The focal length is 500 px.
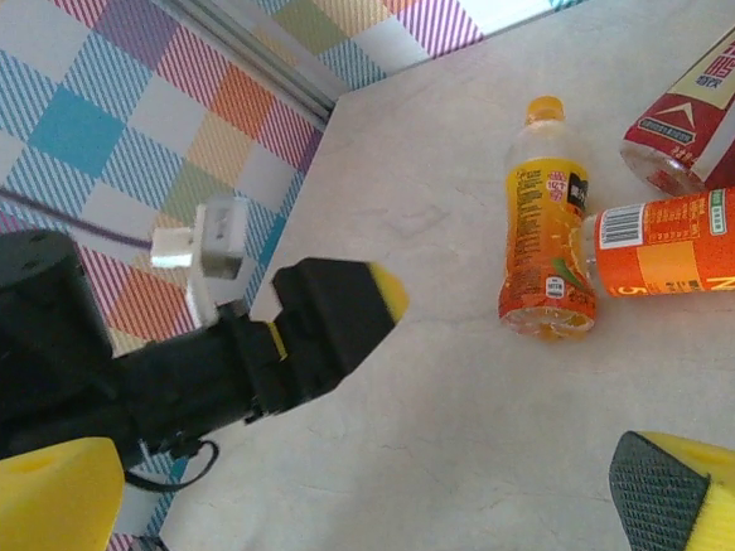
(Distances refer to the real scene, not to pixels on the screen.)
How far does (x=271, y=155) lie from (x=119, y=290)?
32.0 cm

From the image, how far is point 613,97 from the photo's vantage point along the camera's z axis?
424 millimetres

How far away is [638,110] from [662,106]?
0.102m

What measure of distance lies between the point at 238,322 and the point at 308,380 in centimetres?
4.6

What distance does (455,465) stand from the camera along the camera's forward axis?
1.264 ft

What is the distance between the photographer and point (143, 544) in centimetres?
68.0

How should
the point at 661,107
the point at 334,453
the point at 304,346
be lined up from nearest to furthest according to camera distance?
the point at 304,346, the point at 661,107, the point at 334,453

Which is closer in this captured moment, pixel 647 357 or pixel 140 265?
pixel 647 357

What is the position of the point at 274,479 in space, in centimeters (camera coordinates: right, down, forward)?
(-10.0, 22.0, 53.1)

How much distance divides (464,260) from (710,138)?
221 millimetres

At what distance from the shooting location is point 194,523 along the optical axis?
0.602m

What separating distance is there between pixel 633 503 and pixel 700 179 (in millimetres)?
273

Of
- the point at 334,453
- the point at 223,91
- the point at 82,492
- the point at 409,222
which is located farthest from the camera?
the point at 223,91

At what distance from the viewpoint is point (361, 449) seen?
461mm

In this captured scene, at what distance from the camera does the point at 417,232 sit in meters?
0.532

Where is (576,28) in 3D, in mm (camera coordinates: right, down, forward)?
(207, -244, 489)

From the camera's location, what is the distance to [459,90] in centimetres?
58.6

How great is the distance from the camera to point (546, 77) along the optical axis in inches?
19.34

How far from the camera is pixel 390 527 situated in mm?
404

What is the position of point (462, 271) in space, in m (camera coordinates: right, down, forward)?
(0.088, -0.004, 0.464)

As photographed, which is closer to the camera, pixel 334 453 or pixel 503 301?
pixel 503 301

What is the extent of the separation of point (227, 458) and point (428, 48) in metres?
0.584

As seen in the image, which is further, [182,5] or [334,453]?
[182,5]
